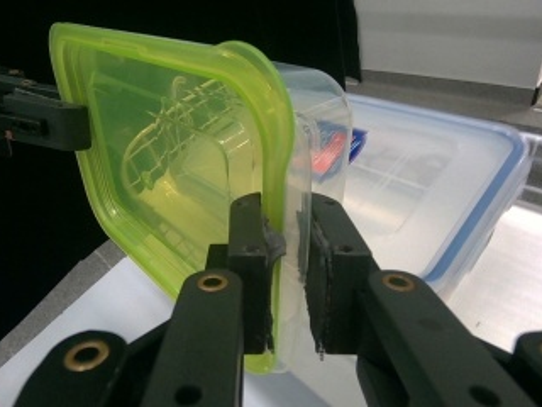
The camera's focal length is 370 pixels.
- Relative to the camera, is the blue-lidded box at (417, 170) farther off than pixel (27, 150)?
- no
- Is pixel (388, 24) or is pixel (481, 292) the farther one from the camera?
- pixel (388, 24)
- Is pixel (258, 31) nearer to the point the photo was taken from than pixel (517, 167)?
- no
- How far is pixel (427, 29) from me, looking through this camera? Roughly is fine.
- about 63in
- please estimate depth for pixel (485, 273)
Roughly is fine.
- about 9in
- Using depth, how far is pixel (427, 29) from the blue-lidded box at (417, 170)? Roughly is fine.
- about 67in
